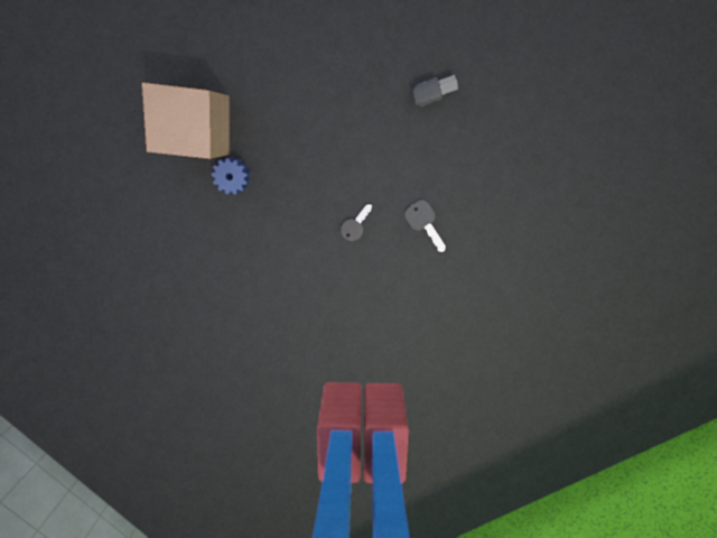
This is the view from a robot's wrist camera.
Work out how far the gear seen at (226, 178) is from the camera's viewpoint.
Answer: around 36.4 centimetres
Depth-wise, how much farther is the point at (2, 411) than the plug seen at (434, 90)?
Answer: around 12.8 centimetres
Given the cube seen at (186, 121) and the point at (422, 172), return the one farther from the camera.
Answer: the point at (422, 172)
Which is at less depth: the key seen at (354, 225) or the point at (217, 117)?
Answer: the point at (217, 117)
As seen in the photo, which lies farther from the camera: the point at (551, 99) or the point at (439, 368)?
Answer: the point at (439, 368)
